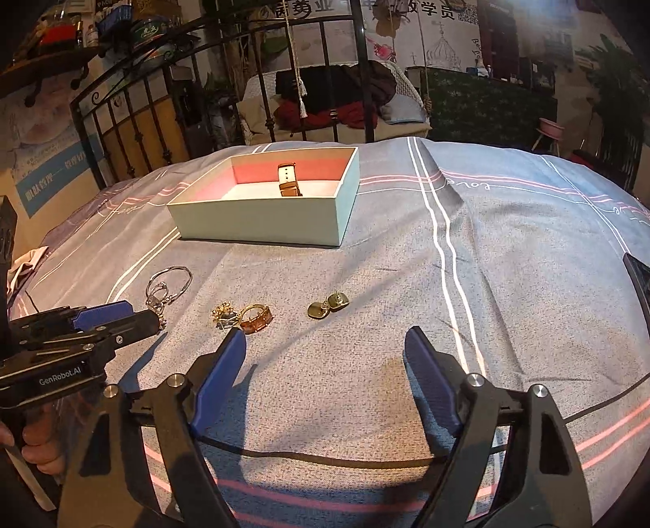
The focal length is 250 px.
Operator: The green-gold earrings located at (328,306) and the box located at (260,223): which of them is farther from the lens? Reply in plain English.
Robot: The farther one is the box.
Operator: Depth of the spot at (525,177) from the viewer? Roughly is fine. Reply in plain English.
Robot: Roughly 11 inches from the viewpoint.
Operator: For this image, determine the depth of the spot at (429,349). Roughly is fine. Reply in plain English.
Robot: Roughly 4 inches.
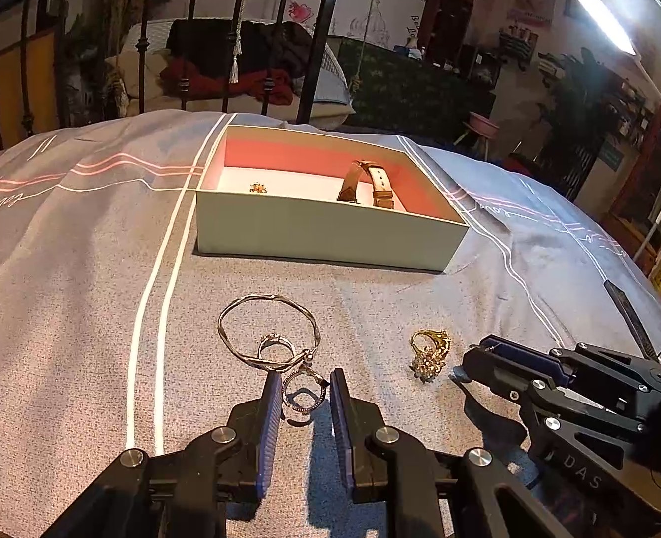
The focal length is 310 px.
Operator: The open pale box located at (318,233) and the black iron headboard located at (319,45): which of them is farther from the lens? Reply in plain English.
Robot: The farther one is the black iron headboard.
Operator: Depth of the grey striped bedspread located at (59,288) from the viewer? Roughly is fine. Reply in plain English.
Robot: Roughly 5 inches from the viewpoint.
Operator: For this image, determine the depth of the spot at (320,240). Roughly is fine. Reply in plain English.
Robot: Roughly 8 inches.
